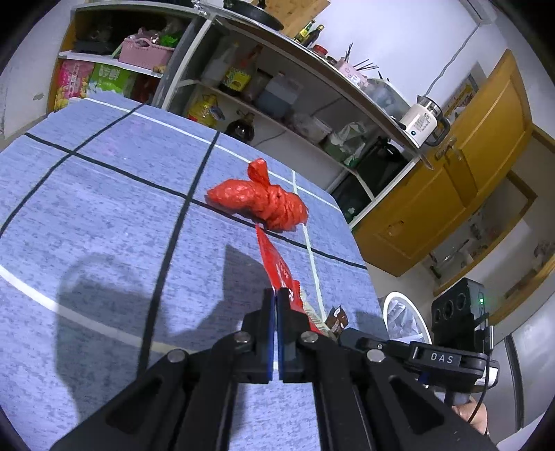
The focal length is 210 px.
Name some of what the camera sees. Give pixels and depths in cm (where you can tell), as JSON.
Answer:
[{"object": "wrapper", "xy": [278, 267]}, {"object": "knotted red plastic bag", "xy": [258, 201], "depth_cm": 22.8}, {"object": "plastic liner", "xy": [399, 319], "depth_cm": 43.7}]

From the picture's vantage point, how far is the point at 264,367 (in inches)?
2.61

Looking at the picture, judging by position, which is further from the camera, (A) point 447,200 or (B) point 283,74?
(A) point 447,200

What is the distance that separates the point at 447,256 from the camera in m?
2.712

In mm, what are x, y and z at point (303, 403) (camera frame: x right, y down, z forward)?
(24, 138, 136)

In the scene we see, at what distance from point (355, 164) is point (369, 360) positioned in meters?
1.261

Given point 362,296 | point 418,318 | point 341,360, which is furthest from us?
point 418,318

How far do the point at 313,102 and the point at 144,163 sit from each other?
1.086 meters

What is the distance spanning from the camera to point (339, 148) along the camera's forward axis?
1.008 meters

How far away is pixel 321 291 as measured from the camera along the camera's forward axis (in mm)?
243

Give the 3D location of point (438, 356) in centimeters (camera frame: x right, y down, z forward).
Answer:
(11.8, 8.6, 10.1)

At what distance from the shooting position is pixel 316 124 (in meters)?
0.940

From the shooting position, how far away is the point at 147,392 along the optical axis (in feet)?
0.150

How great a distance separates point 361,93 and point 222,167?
633 millimetres

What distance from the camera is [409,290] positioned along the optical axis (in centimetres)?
158.3

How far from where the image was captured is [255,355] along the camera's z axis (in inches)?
2.84

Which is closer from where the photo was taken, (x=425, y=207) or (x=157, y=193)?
(x=157, y=193)

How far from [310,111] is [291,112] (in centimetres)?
17.9
